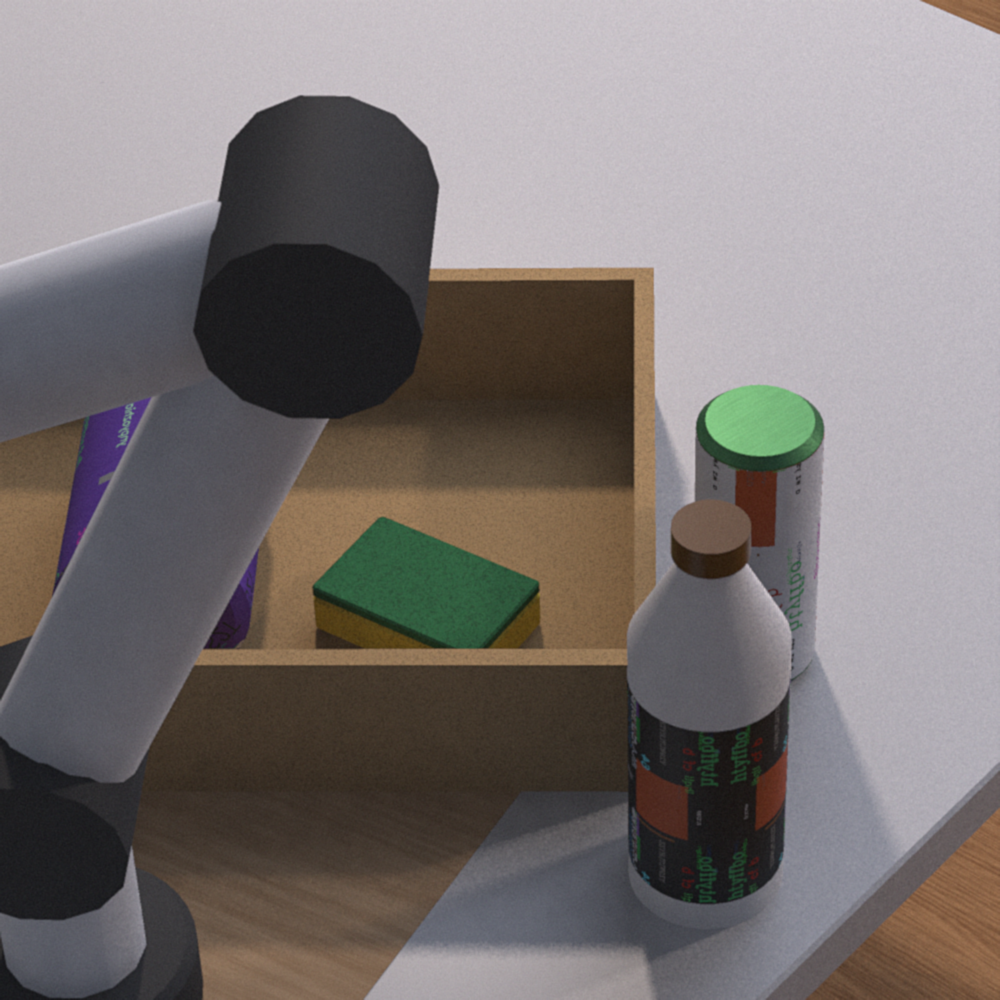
### Which is the more distant of the bottle at (708, 729) and the point at (379, 536)? Answer in a sentence.
From the camera's viewpoint, the farther of the bottle at (708, 729) and the point at (379, 536) is the point at (379, 536).

### Between the point at (522, 451) and the point at (280, 474), which is nearer the lens? Answer in a sentence.
Between the point at (280, 474) and the point at (522, 451), the lens is nearest to the point at (280, 474).

### Which one is less deep in the scene, the point at (698, 477) or the point at (16, 131)? Answer in a sentence.
Between the point at (698, 477) and the point at (16, 131), the one closer to the camera is the point at (698, 477).

### Please tell me the depth of the sponge at (423, 595) as seen from the camera. Answer in a sentence.
The distance from the camera to the sponge at (423, 595) is 149 cm.

### Judging from the image, how far is the sponge at (423, 595) from the point at (544, 562)? Answer in a sentence.
As the crow flies, the sponge at (423, 595) to the point at (544, 562) is 8 cm.

### Quick one: depth of the point at (273, 662)? Answer in a sentence.
The point at (273, 662) has a depth from the camera of 139 cm.

